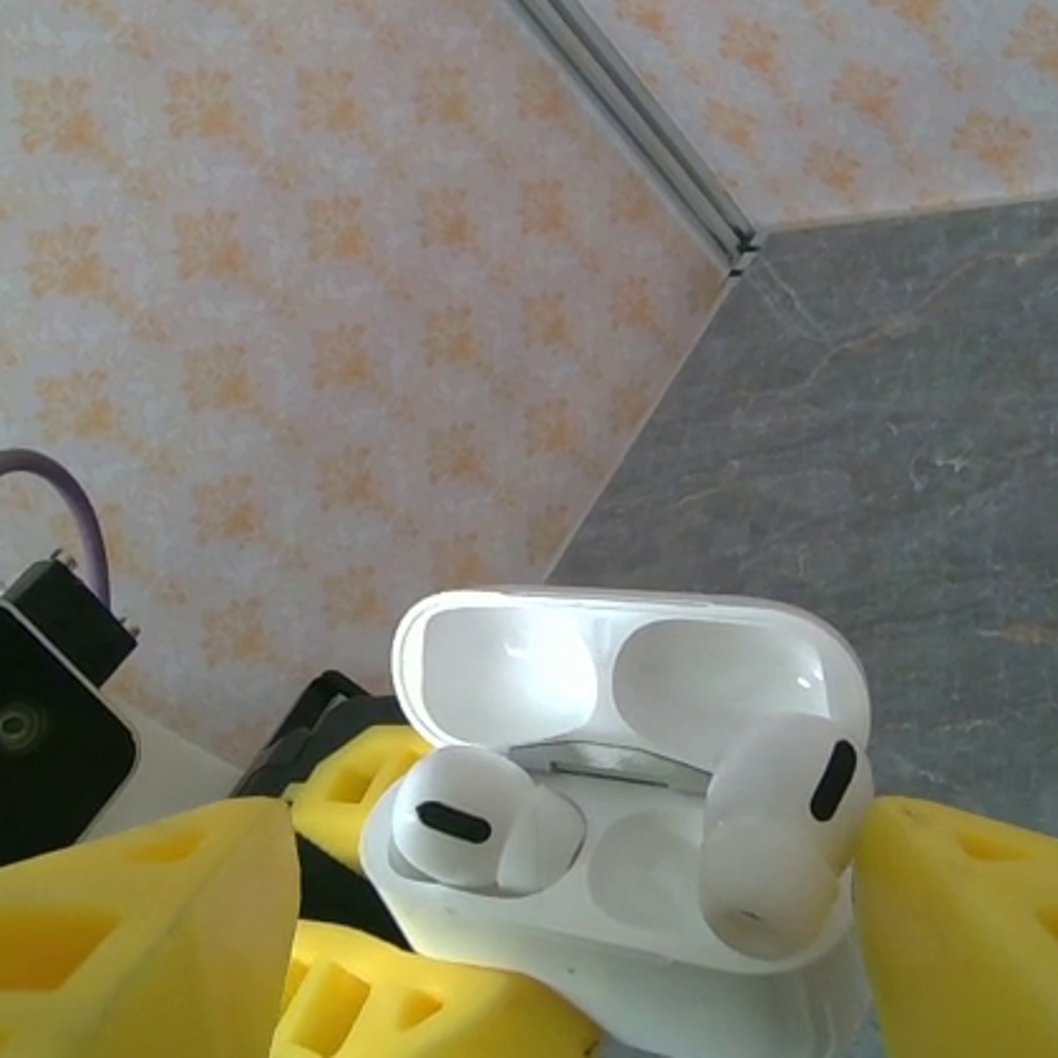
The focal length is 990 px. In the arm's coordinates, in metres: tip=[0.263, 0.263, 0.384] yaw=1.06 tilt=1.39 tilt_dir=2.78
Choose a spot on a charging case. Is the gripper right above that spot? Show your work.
Charging case: at (610, 943)
Where the gripper would land: (701, 920)
Gap right in the picture ≈ -0.010 m
Gap up in the picture ≈ -0.001 m
Picture right, in the arm's axes = (cos(yaw), sin(yaw)) = (cos(1.06), sin(1.06)) = (0.489, 0.872)
Picture up, in the arm's axes = (-sin(yaw), cos(yaw)) = (-0.872, 0.489)
Move = gap right * picture right + gap up * picture up = -0.010 * (0.489, 0.872) + (-0.001) * (-0.872, 0.489) = (-0.004, -0.009) m
Target = tip + move = (0.263, 0.263) + (-0.004, -0.009) = (0.259, 0.254) m
Length of the move = sqrt((-0.004)^2 + (-0.009)^2) = 0.010 m
Lined up (within 0.02 m)? 0.010 < 0.02, so yes
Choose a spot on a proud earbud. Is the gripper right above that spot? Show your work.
Proud earbud: at (777, 819)
Where the gripper would land: (701, 920)
Gap right in the picture ≈ 0.015 m
Gap up in the picture ≈ 0.002 m
Picture right, in the arm's axes = (cos(yaw), sin(yaw)) = (cos(1.06), sin(1.06)) = (0.489, 0.872)
Picture up, in the arm's axes = (-sin(yaw), cos(yaw)) = (-0.872, 0.489)
Move = gap right * picture right + gap up * picture up = 0.015 * (0.489, 0.872) + 0.002 * (-0.872, 0.489) = (0.006, 0.014) m
Target = tip + move = (0.263, 0.263) + (0.006, 0.014) = (0.269, 0.277) m
Length of the move = sqrt(0.006^2 + 0.014^2) = 0.015 m
Lined up (within 0.02 m)? 0.015 < 0.02, so yes
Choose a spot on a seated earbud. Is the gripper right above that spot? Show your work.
Seated earbud: at (474, 824)
Where the gripper would land: (701, 920)
Gap right in the picture ≈ -0.019 m
Gap up in the picture ≈ 0.011 m
Picture right, in the arm's axes = (cos(yaw), sin(yaw)) = (cos(1.06), sin(1.06)) = (0.489, 0.872)
Picture up, in the arm's axes = (-sin(yaw), cos(yaw)) = (-0.872, 0.489)
Move = gap right * picture right + gap up * picture up = -0.019 * (0.489, 0.872) + 0.011 * (-0.872, 0.489) = (-0.019, -0.011) m
Target = tip + move = (0.263, 0.263) + (-0.019, -0.011) = (0.244, 0.252) m
Length of the move = sqrt((-0.019)^2 + (-0.011)^2) = 0.022 m
Lined up (within 0.02 m)? 0.022 >= 0.02, so no
